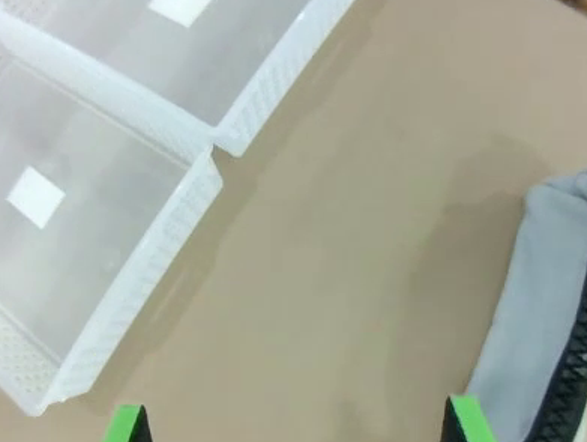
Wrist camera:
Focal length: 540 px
Looking at this photo, what's the depth of the point at (47, 190)?
Options: 16.7 in | 35.4 in
16.7 in
What's the depth of the point at (246, 274) in this frame?
Options: 15.2 in | 31.8 in
15.2 in
What's the camera's distance to the point at (299, 411)?
Options: 14.1 in | 23.7 in
14.1 in
